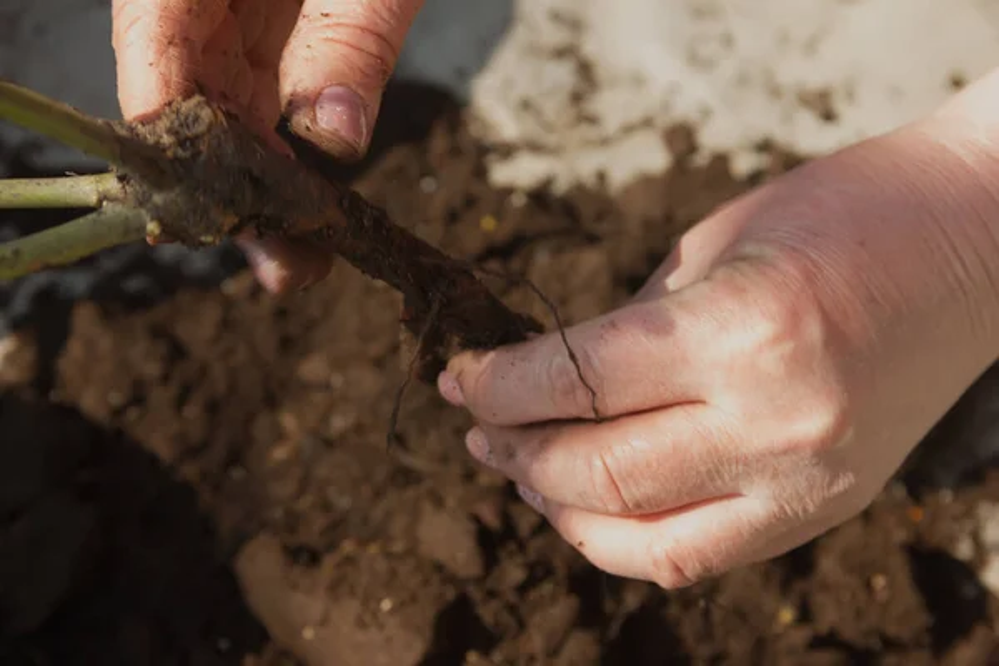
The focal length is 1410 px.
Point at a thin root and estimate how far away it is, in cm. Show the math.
Location: (560, 328)
Opposite edges: (477, 265), (601, 420)
Apparent size = sqrt((601 - 477)**2 + (420 - 265)**2) = 198 px
Real size ~ 3.8 cm
Distance from the camera = focal length * real size / apparent size = 1410 * 3.8 / 198 = 27.1 cm
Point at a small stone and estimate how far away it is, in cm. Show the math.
Location: (450, 541)
Opposite edges: (420, 511), (482, 575)
Apparent size = sqrt((482 - 420)**2 + (575 - 511)**2) = 89 px
Real size ~ 2.1 cm
Distance from the camera = focal length * real size / apparent size = 1410 * 2.1 / 89 = 33.3 cm
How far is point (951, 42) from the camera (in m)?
0.410
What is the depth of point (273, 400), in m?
0.368
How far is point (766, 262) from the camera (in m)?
0.256
